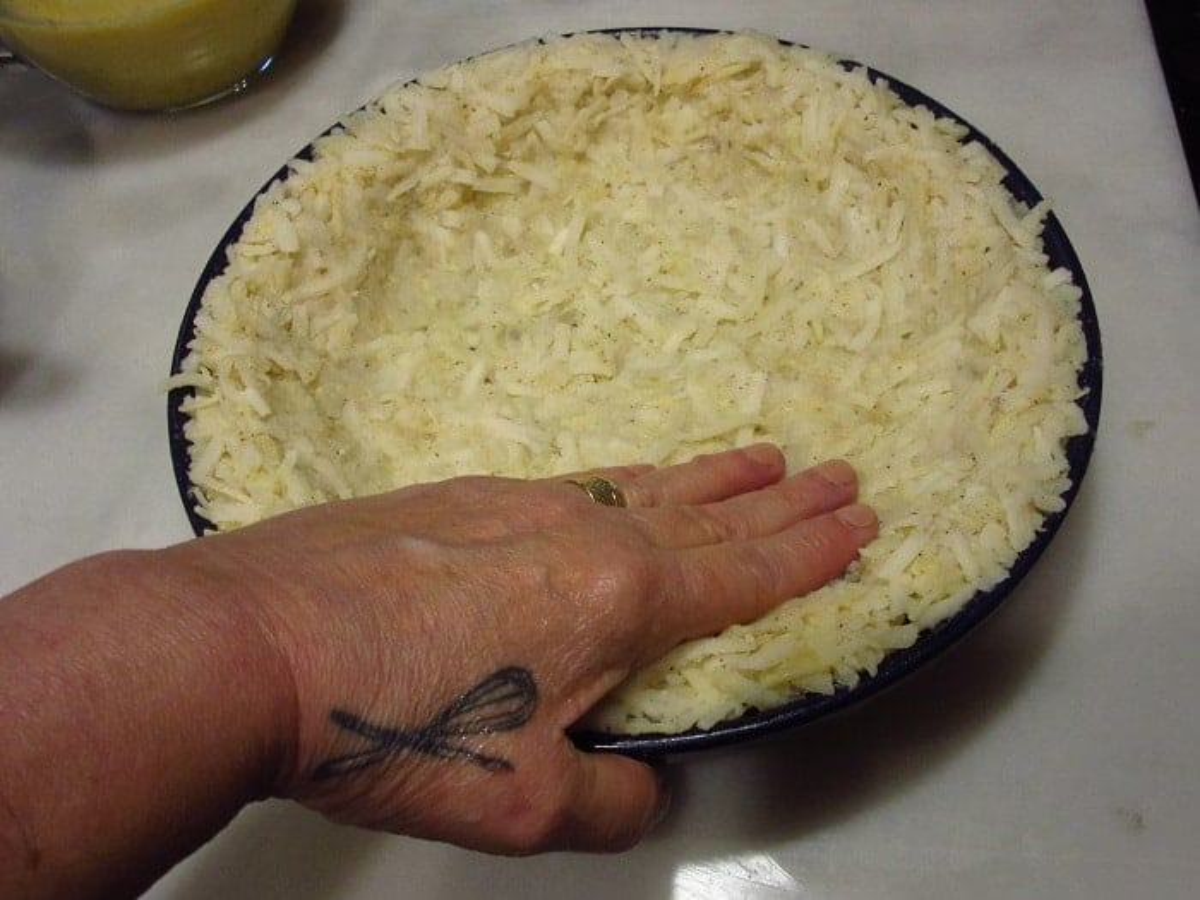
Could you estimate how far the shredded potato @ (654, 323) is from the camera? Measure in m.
~0.447 meters
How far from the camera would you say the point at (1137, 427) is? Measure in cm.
~42.1 centimeters
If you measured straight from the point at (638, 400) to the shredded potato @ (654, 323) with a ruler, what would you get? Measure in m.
~0.026 meters
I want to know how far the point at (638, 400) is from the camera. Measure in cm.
~43.3 centimeters
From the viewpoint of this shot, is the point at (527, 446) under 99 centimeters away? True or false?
true
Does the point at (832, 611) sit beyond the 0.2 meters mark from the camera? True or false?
true
